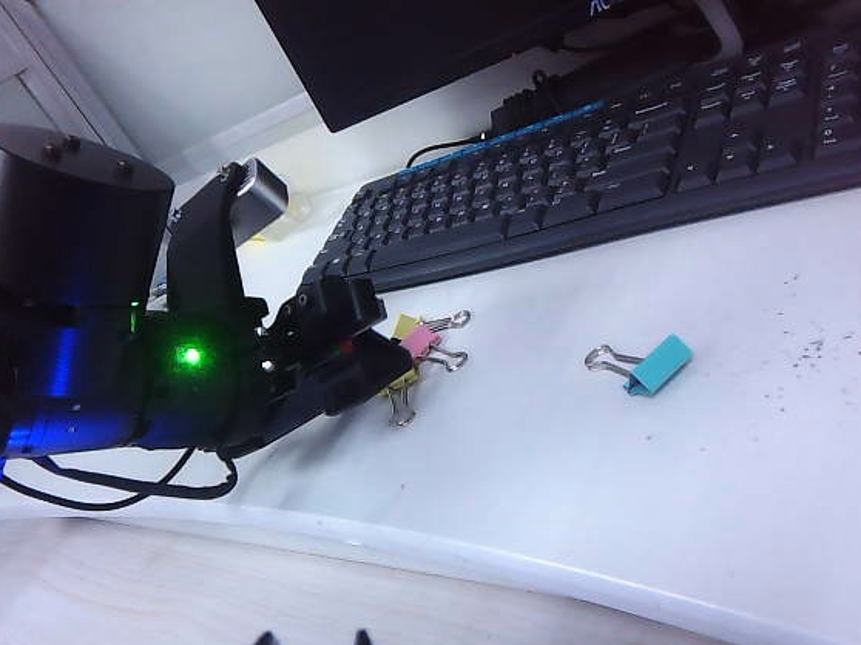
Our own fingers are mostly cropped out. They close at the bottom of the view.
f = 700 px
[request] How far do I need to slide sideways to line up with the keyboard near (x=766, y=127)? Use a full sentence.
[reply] In the left-right direction, the keyboard near (x=766, y=127) is displaced from the claw by 197 mm right.
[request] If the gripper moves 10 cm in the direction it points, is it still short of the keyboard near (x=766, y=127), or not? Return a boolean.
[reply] True
